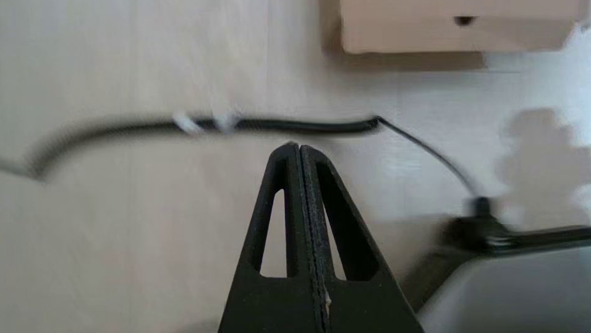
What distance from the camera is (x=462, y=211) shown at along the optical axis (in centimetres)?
66.6

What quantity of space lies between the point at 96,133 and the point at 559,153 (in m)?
0.748

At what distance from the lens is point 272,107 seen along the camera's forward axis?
0.635m

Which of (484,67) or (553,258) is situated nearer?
(553,258)

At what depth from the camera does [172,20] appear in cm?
61.5

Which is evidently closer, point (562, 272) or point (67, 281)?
point (562, 272)

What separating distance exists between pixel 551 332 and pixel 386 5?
16.04 inches

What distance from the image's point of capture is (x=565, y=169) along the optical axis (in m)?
0.693

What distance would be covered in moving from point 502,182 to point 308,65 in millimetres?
369

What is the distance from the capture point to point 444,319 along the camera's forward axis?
0.386m

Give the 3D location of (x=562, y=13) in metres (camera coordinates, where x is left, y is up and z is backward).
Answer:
(-0.343, 0.197, -0.546)

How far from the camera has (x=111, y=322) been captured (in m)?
0.604

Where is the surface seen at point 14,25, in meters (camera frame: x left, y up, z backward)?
(0.434, 0.219, -0.588)

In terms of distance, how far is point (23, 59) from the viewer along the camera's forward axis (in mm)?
589

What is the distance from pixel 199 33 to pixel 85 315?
0.477m

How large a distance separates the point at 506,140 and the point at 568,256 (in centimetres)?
31.3

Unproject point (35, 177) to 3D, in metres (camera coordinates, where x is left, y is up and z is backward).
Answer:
(0.404, -0.018, -0.591)

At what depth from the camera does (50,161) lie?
0.594 m

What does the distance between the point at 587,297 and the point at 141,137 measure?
58.9cm

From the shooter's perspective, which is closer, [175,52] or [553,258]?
[553,258]

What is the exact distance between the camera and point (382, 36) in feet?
1.725
